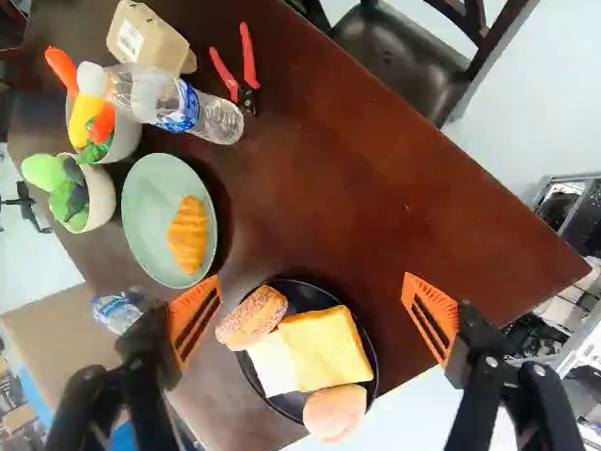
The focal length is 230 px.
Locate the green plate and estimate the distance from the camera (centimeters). (148, 259), 49.0cm
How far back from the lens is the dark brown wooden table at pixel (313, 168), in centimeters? 32.5
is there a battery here No
